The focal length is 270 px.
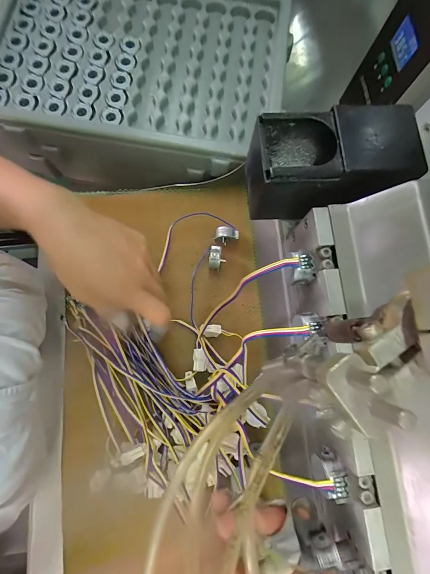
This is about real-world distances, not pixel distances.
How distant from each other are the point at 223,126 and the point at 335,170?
24.2cm

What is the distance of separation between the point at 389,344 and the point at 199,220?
11.68 inches

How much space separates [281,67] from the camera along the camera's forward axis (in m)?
0.372

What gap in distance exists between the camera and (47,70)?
365 millimetres

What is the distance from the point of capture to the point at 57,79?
1.197 feet

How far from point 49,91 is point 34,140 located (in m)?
0.068

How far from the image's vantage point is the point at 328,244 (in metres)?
0.177

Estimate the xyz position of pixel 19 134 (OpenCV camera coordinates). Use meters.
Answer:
(-0.245, -0.191, 0.342)

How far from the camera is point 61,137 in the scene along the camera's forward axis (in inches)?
13.38

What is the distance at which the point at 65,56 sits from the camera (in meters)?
0.370

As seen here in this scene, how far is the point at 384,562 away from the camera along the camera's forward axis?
5.67 inches

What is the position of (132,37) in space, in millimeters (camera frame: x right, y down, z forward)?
(-116, -350, 383)

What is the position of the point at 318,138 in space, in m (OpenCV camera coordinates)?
(0.082, -0.118, 0.217)

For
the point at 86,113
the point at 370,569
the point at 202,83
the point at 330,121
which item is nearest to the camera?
the point at 370,569

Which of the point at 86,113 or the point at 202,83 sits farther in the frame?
the point at 202,83

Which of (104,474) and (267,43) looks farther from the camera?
(267,43)

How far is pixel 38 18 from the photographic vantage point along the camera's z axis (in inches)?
15.03

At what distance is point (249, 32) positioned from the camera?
415 mm

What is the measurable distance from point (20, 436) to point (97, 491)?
0.380ft

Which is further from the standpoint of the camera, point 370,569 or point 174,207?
point 174,207

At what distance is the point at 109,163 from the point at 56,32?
198 millimetres

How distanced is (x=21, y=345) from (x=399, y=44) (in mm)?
544

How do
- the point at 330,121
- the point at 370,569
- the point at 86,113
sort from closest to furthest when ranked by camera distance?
1. the point at 370,569
2. the point at 330,121
3. the point at 86,113
